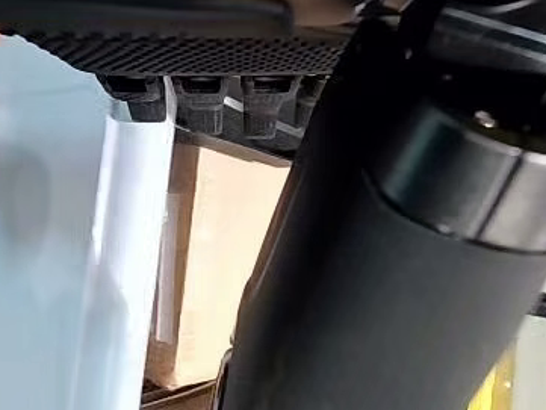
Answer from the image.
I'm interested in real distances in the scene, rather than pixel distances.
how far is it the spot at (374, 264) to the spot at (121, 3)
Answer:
Roughly 1.8 inches.
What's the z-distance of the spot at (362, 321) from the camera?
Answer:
Roughly 2.5 inches.
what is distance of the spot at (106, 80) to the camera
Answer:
Roughly 5.0 inches.
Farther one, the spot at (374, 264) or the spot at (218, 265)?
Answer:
The spot at (218, 265).
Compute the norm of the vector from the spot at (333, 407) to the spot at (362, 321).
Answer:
Roughly 0.6 inches.
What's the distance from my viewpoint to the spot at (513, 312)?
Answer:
Roughly 2.5 inches.
